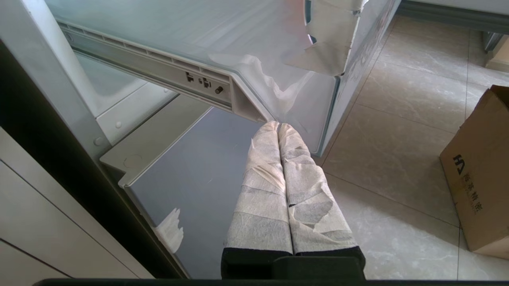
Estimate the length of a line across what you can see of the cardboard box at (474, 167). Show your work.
Actual size ≈ 57.7 cm
Edges: (474, 109), (474, 252)
Apparent size = 252 - 109 = 143 px
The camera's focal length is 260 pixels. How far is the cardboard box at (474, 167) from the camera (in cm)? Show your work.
Depth = focal length × actual size / apparent size = 260 × 57.7 / 143 = 104.9 cm
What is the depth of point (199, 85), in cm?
18.3
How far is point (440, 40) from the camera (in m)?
1.950
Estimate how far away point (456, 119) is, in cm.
146.0
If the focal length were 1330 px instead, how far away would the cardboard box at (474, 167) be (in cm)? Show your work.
Depth = focal length × actual size / apparent size = 1330 × 57.7 / 143 = 536.7 cm
